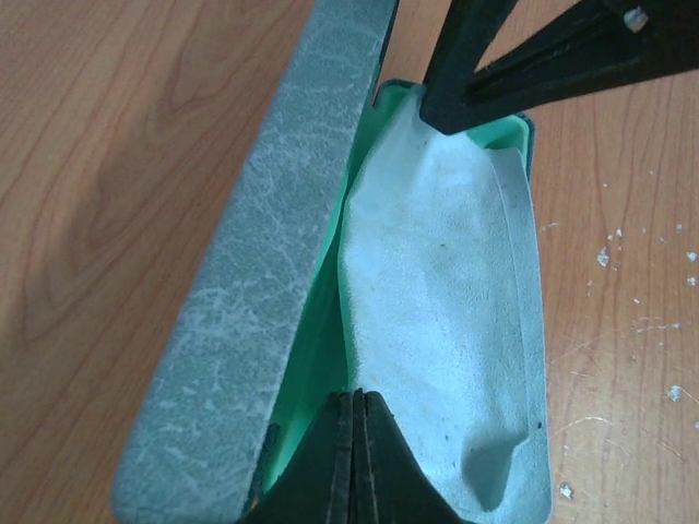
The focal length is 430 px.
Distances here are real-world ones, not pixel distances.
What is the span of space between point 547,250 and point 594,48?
8.0cm

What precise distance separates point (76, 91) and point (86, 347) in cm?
10.5

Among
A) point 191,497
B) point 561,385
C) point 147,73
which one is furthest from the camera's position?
point 147,73

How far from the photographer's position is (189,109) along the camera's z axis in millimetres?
174

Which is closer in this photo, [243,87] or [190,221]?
[190,221]

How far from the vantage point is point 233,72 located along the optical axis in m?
0.185

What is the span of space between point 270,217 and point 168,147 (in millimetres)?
110

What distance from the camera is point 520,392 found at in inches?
5.09

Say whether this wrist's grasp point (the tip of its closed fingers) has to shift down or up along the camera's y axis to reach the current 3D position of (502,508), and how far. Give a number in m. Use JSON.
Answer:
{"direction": "down", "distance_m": 0.036}

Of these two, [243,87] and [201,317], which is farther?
[243,87]

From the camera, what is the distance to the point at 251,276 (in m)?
0.072

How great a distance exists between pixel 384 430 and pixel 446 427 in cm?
5.8

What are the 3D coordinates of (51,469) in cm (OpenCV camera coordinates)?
(-8.3, 5.8, 11.9)

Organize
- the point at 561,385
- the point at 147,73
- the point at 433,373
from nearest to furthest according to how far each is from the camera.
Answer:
the point at 433,373 < the point at 561,385 < the point at 147,73

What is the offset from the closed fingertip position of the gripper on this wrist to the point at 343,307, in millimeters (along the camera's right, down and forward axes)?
(-2, -22, 32)

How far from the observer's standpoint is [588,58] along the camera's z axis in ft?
0.383

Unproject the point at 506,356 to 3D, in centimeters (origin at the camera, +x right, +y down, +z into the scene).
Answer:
(5.0, 2.9, 13.2)

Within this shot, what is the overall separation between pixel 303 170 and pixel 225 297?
29 millimetres

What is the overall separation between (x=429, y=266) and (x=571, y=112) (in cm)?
13.0

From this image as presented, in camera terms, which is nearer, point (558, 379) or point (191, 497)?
point (191, 497)

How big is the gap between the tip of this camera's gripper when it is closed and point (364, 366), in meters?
0.028

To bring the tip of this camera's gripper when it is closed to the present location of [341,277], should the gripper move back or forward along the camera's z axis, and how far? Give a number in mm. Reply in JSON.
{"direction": "forward", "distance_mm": 35}

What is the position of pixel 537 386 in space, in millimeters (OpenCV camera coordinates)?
(59, 38, 131)

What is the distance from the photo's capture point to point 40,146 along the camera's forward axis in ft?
0.515

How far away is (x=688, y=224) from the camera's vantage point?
19.1 centimetres

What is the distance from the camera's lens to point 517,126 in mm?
168

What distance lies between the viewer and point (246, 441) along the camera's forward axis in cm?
6.4
